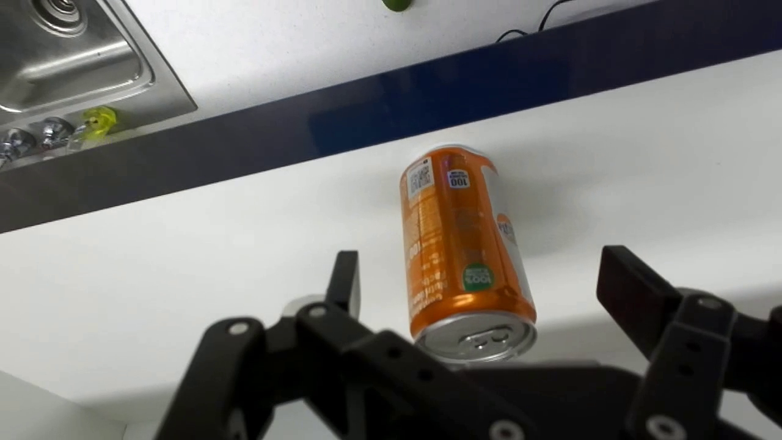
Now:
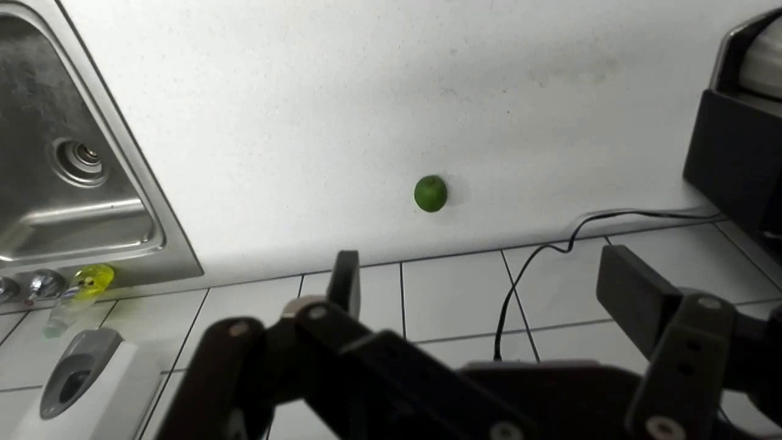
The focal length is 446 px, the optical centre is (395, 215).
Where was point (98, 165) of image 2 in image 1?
[75, 13]
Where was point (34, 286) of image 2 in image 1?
[47, 132]
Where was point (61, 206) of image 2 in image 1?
[51, 58]
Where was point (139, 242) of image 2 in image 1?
[131, 80]
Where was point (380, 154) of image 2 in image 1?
out of view
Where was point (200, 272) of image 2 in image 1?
[194, 107]
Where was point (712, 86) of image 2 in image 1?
out of view
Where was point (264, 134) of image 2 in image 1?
out of view
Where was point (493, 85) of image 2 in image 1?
out of view
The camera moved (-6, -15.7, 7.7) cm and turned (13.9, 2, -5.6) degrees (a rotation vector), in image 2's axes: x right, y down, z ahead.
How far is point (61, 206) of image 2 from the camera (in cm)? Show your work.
Match in image 1: (51, 58)
Lens distortion: small
Without the rotation = (51, 58) rotated by (-13.9, -2, 5.6) degrees = (59, 138)
Shift in y = 138 - 206 = -68 px
Pixels from centre = 138 - 215 = -77 px
Depth = (focal length * move down - pixels from centre * move ahead) / shift = (446 * (-15.7) - (-77) * 7.7) / (-68) = (-7002.2 - (-592.9)) / (-68) = -6409.3 / (-68) = 94.3 cm
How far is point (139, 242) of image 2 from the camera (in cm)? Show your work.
Match in image 1: (131, 80)
Lens distortion: small
Without the rotation = (131, 80) rotated by (-13.9, -2, 5.6) degrees = (132, 166)
Shift in y = 166 - 242 = -76 px
Pixels from centre = 166 - 215 = -49 px
Depth = (focal length * move down - pixels from centre * move ahead) / shift = (446 * (-15.7) - (-49) * 7.7) / (-76) = (-7002.2 - (-377.3)) / (-76) = -6624.9 / (-76) = 87.2 cm
